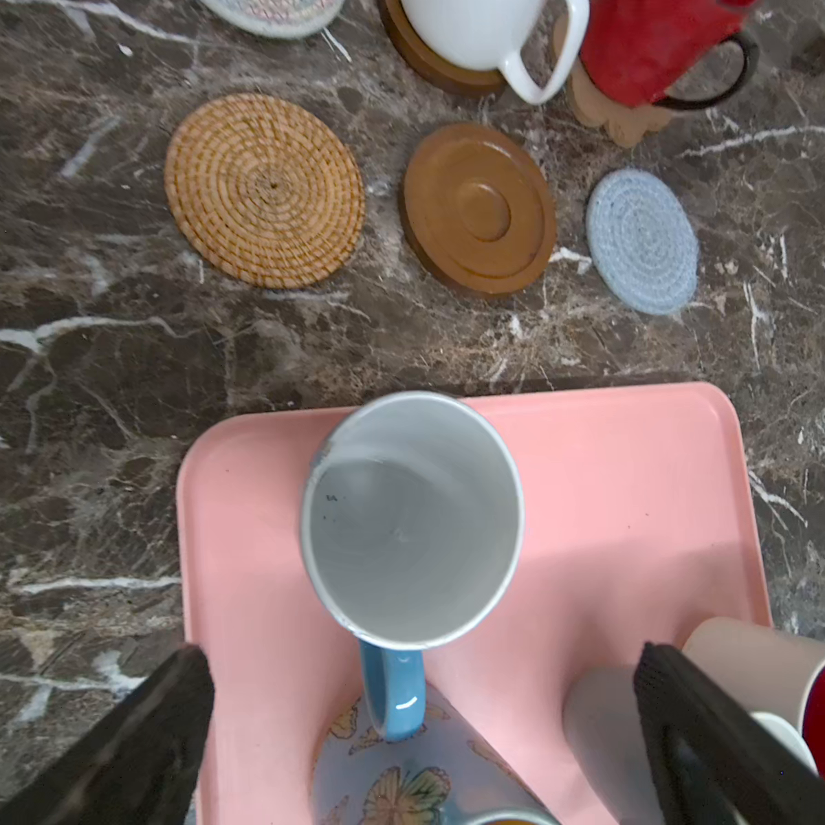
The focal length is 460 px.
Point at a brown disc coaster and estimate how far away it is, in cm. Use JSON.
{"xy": [478, 201], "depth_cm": 30.5}
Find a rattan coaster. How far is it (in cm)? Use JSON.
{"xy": [262, 176], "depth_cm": 26.0}
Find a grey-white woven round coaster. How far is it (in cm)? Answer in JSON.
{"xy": [638, 227], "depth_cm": 35.1}
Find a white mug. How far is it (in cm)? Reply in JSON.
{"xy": [478, 32], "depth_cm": 28.2}
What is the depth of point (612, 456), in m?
0.32
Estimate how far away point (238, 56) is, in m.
0.27
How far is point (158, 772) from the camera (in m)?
0.08
